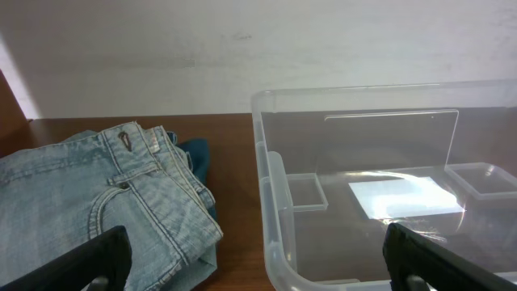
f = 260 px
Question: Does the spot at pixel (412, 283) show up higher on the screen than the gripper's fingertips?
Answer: No.

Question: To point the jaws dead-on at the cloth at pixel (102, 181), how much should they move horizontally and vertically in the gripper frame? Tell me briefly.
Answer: The gripper should go 16.1cm to the left and 7.8cm down.

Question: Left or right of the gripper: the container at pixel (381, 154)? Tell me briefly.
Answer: Right, as far as I can tell.

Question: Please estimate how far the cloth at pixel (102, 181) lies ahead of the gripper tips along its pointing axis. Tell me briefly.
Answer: Something like 15.3cm.

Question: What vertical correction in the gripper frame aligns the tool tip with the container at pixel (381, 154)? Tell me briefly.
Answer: Shift 12.4cm down.

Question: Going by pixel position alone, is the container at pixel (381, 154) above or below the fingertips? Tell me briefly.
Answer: The container at pixel (381, 154) appears above the fingertips in the 2D image.

